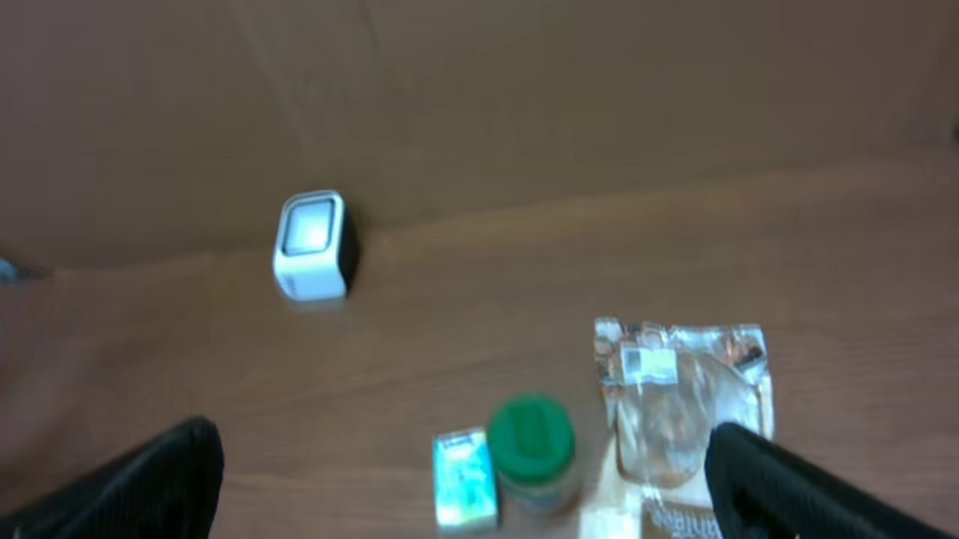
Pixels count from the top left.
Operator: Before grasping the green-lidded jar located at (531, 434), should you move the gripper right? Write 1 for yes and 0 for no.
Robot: 1
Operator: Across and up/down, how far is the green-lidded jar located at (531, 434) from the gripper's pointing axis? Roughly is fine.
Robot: right: 2 inches, then down: 7 inches
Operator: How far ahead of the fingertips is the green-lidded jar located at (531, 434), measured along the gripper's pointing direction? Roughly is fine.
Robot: 8 inches
